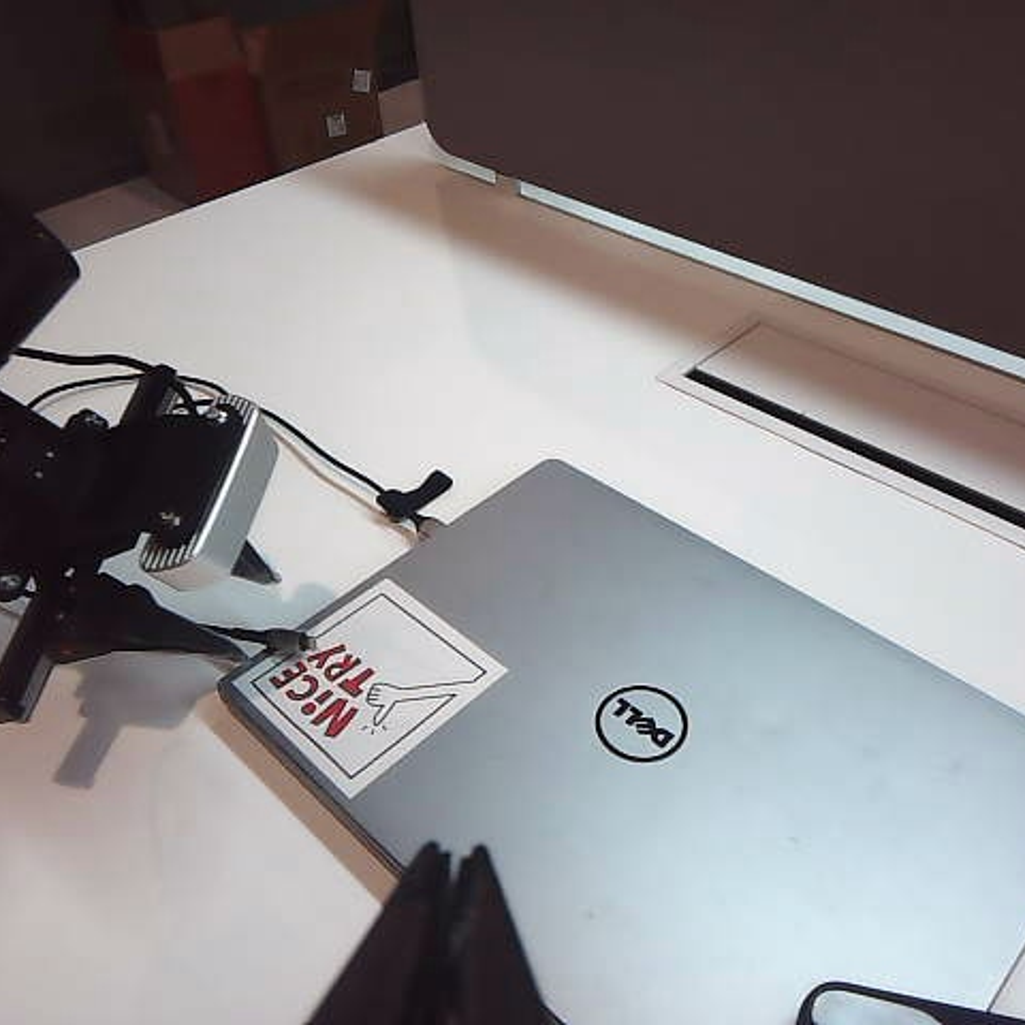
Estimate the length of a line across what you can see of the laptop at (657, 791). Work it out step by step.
Physical size ≈ 32.5 cm
Endpoints: (324, 608), (1005, 983)
Size in pixels = √((1005 - 324)² + (983 - 608)²) = 777 px
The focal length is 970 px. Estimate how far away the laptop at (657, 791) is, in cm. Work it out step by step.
Distance = focal length · physical size / size in pixels = 970 · 32.5 / 777 = 40.6 cm
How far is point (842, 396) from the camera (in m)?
0.645
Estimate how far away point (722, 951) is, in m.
0.349
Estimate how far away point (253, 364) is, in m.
0.693
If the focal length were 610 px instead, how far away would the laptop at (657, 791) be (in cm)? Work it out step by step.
Distance = focal length · physical size / size in pixels = 610 · 32.5 / 777 = 25.5 cm
